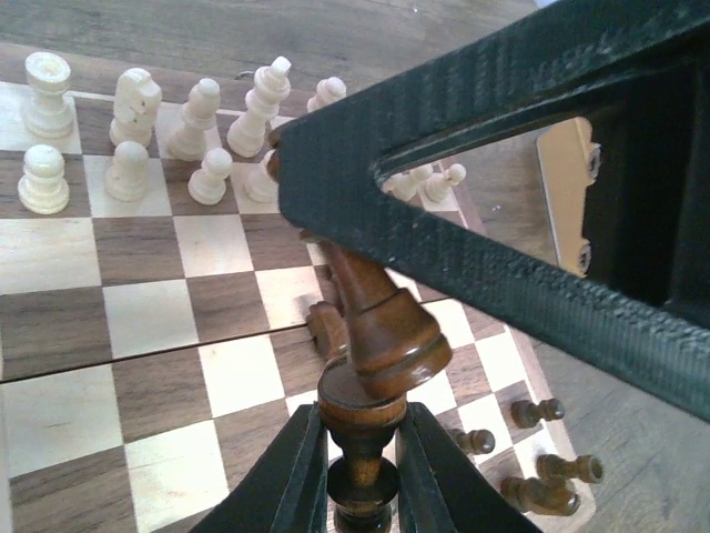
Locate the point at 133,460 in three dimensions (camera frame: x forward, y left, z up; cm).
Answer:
(14.7, 7.7, -6.5)

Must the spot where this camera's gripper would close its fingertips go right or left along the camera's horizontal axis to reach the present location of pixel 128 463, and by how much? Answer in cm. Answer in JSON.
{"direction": "left", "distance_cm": 7.9}

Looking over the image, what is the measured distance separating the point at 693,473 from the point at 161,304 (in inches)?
17.37

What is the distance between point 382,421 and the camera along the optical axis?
0.259ft

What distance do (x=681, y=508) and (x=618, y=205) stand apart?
385mm

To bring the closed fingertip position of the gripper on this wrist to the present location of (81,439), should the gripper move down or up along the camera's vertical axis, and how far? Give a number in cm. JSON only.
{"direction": "down", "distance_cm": 2.1}

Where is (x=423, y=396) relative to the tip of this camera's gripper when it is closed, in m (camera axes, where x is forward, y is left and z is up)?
(0.125, -0.032, -0.029)

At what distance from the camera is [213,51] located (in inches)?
10.74

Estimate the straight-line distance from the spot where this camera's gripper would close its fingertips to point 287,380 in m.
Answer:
0.097

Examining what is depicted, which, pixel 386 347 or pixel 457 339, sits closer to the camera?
pixel 386 347

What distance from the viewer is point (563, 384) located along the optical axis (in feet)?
1.055

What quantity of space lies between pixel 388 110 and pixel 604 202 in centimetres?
5.2

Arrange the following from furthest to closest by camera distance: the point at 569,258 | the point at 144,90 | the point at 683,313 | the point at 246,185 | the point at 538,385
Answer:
the point at 569,258, the point at 538,385, the point at 246,185, the point at 144,90, the point at 683,313

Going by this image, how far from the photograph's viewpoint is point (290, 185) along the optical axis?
6.5 centimetres

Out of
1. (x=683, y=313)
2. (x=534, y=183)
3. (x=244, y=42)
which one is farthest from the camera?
(x=534, y=183)

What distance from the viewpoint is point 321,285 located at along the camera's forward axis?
0.214 metres

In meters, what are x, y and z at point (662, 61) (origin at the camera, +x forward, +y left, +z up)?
(0.060, -0.042, 0.029)

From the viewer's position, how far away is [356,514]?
8.9 cm

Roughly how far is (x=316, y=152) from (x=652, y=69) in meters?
0.051

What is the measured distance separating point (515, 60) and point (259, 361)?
15.7 centimetres

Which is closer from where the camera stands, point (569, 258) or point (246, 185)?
point (246, 185)

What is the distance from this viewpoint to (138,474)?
0.146 m

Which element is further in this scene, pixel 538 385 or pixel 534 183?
pixel 534 183

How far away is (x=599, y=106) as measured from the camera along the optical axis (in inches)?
3.20

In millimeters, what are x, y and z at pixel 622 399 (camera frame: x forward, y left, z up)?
(355, -217, -106)

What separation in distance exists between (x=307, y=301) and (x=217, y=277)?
4.3 centimetres

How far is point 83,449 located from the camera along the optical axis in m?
0.141
